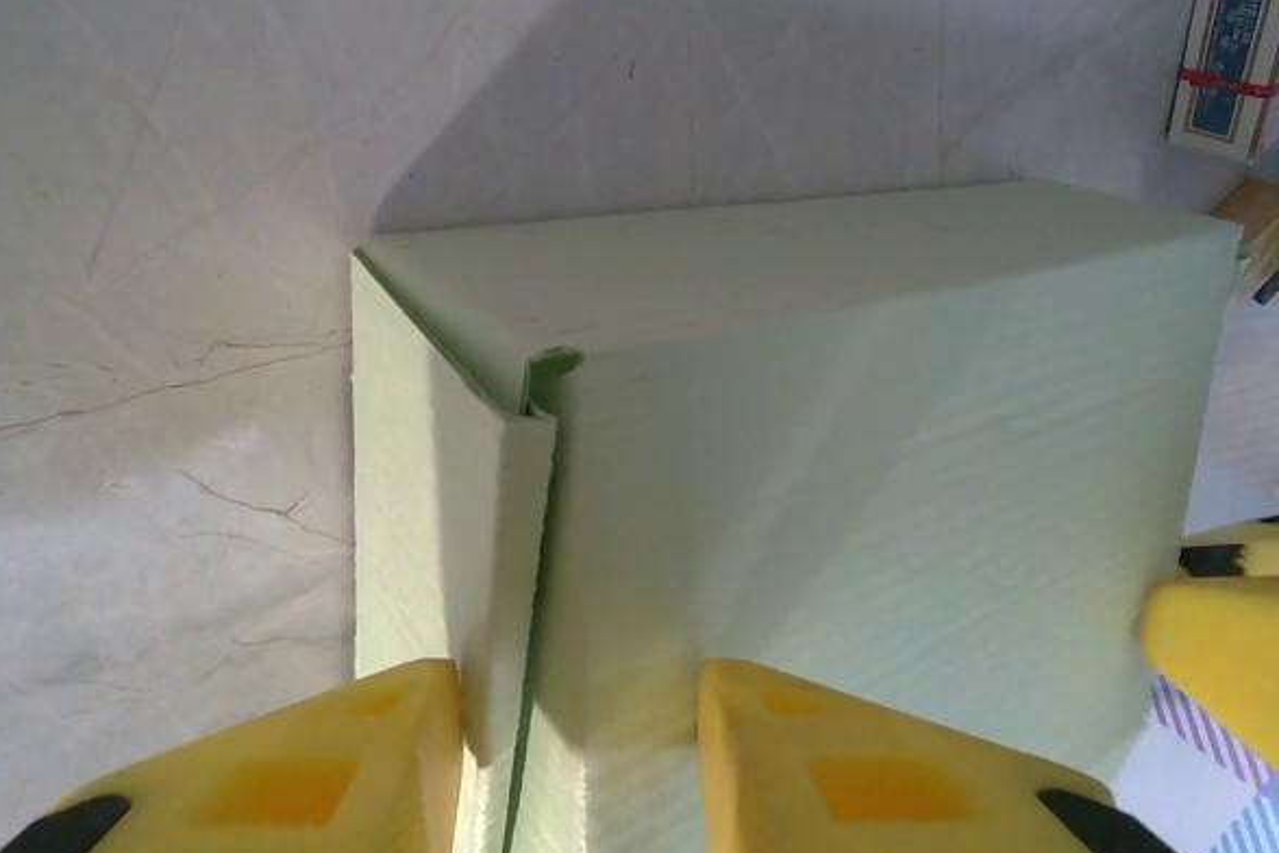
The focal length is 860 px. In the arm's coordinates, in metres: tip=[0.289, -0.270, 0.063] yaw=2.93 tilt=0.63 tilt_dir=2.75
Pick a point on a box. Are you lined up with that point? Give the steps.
Box: at (1227, 75)
Going straight down, the gripper lands at: (577, 704)
Gap right in the picture: about 0.193 m
Gap up in the picture: about 0.036 m
Picture right, in the arm's axes = (cos(yaw), sin(yaw)) = (cos(2.93), sin(2.93)) = (-0.978, 0.210)
Picture up, in the arm's axes = (-sin(yaw), cos(yaw)) = (-0.210, -0.978)
Move = gap right * picture right + gap up * picture up = 0.193 * (-0.978, 0.210) + 0.036 * (-0.210, -0.978) = (-0.196, 0.005) m
Target = tip + move = (0.289, -0.270) + (-0.196, 0.005) = (0.093, -0.265) m
Length of the move = sqrt((-0.196)^2 + 0.005^2) = 0.196 m
Lined up (within 0.02 m)? 0.196 >= 0.02, so no
